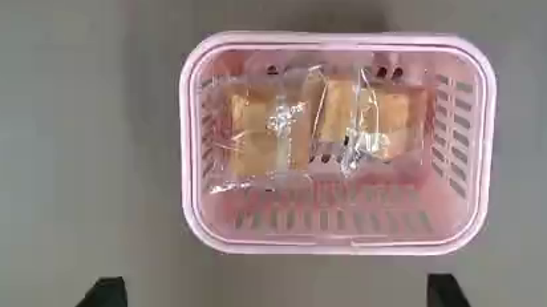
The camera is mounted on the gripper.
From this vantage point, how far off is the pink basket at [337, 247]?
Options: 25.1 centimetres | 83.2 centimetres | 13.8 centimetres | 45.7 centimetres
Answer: 45.7 centimetres
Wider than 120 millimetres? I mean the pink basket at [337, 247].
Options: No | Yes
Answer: Yes
